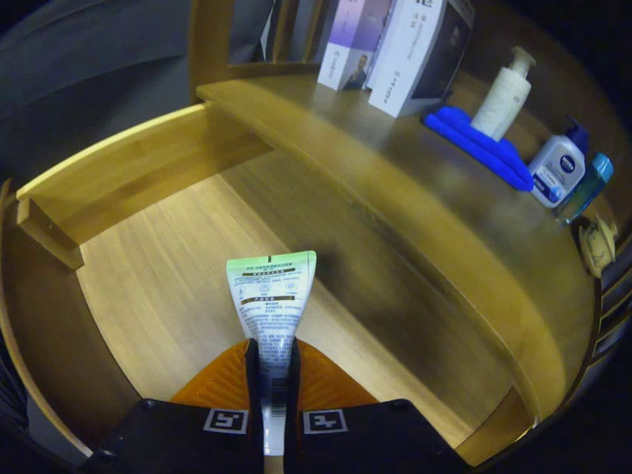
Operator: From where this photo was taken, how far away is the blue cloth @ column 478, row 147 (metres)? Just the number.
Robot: 0.202
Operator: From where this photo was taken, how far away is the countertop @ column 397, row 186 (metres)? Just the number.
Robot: 0.144
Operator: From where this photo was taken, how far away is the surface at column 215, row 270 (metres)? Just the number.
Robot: 0.202
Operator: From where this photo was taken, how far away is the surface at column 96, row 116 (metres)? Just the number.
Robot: 0.433
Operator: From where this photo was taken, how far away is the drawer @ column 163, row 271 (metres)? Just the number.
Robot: 0.190
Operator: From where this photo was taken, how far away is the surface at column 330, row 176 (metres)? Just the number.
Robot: 0.137
